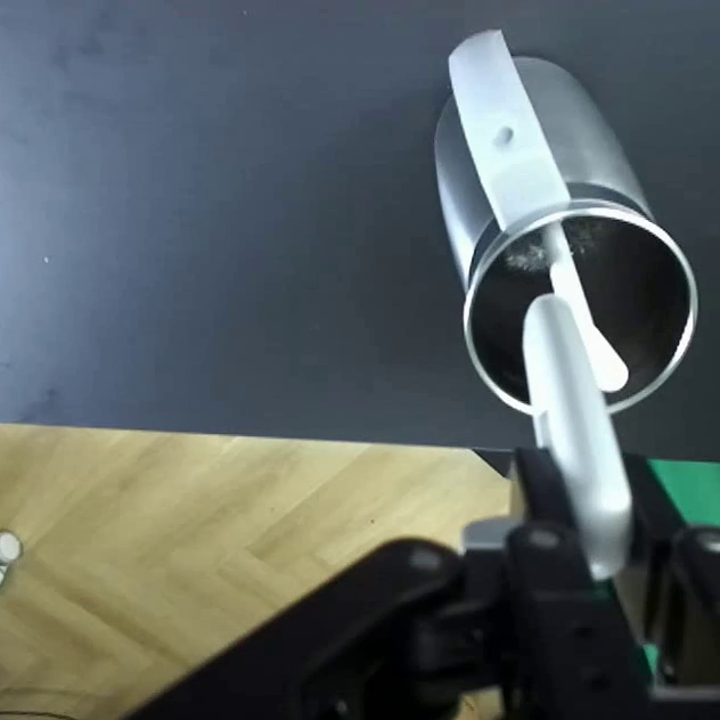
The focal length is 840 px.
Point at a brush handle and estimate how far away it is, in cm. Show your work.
Location: (572, 400)
Edges: (543, 447), (612, 426)
Size in the image = sqrt((612 - 543)**2 + (447 - 426)**2) = 72 px
Real size ~ 1.4 cm
Depth = focal length * real size / size in the image = 840 * 1.4 / 72 = 16.3 cm
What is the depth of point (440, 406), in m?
0.595
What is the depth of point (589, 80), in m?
0.477
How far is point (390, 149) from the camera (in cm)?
49.6
